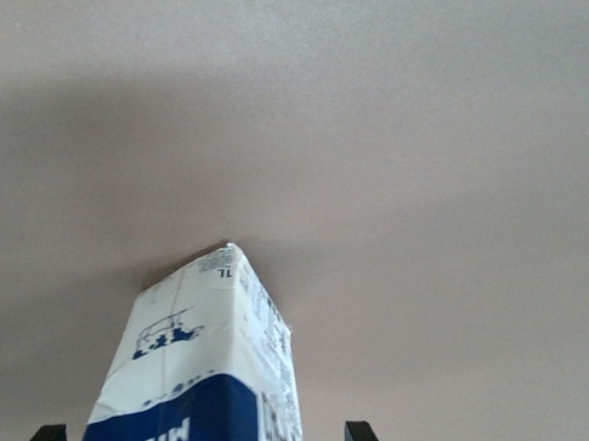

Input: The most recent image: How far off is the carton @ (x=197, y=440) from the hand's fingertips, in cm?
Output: 2.7
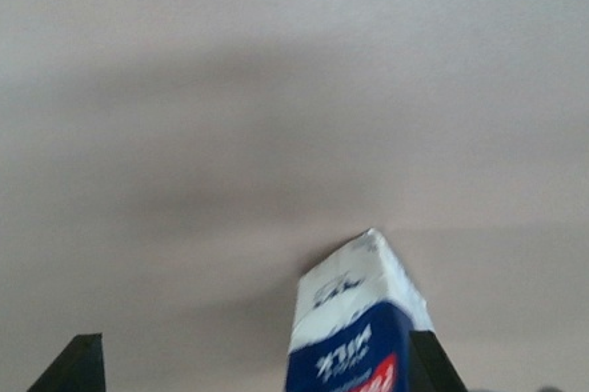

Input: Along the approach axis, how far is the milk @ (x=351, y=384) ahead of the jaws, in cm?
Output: 7.3
